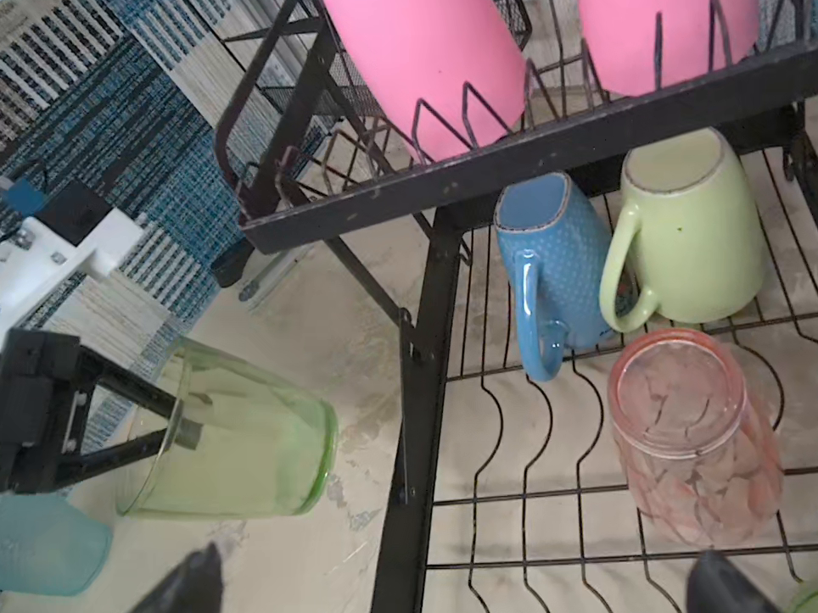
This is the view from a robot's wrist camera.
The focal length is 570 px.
<question>If the gripper's shell got scuffed by the pale-green mug @ <694, 240>, which side, left or right in the camera's view, would the scuff least likely be on?</question>
<answer>Left.</answer>
<question>If the photo were rotated a quarter turn counterclockwise, would the pale-green mug @ <694, 240> end up nearer the top or bottom?</question>
<answer>Top.</answer>
<question>Suppose two grippers wait at opposite side edges of the image. Which one, left or right, has the shorter reach to the blue mug @ <550, 265>?</question>
<answer>Right.</answer>
<question>If I slice the image with a vertical cut through the gripper, which piece, left or right, would not contain the blue mug @ <550, 265>?</question>
<answer>Left.</answer>
